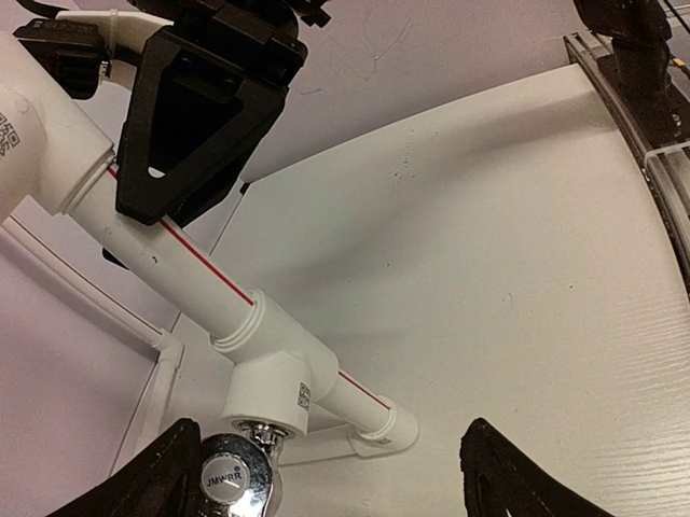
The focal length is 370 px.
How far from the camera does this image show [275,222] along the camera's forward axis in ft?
2.02

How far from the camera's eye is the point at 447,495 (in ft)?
0.68

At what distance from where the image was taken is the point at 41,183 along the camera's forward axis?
3.52 inches

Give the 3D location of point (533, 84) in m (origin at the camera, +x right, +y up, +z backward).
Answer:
(0.286, 0.243, -0.441)

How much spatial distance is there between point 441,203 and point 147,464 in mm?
390

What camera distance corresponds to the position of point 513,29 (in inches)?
17.15

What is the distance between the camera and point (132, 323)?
1.521 ft

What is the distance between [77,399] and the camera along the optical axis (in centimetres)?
46.5

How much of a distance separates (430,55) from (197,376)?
23.41 inches

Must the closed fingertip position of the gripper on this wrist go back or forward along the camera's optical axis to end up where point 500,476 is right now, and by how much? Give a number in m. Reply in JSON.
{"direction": "back", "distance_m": 0.025}

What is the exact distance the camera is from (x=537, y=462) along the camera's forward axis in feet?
0.62

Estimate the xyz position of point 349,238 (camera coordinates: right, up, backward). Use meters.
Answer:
(0.018, 0.017, -0.463)

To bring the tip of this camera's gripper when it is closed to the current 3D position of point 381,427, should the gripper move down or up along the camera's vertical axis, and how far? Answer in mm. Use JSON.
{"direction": "down", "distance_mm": 62}

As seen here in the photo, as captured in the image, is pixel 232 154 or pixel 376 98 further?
pixel 376 98

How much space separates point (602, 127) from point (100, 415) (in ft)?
2.71

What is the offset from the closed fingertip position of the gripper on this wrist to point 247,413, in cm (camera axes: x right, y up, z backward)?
(-3.5, -1.2, -4.0)

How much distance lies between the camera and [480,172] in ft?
1.30

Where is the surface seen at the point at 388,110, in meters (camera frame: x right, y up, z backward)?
(0.094, 0.250, -0.611)

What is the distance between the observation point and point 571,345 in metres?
0.22

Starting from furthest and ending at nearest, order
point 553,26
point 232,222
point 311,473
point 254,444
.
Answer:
point 232,222 > point 553,26 > point 311,473 > point 254,444

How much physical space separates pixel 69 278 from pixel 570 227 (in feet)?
1.89

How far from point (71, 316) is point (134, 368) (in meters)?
0.15

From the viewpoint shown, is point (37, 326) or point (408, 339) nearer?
point (408, 339)

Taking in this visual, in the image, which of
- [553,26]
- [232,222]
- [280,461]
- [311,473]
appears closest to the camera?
[311,473]

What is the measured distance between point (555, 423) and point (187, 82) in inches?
11.22

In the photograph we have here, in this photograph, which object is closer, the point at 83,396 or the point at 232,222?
the point at 83,396

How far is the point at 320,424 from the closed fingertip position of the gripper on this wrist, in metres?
0.24
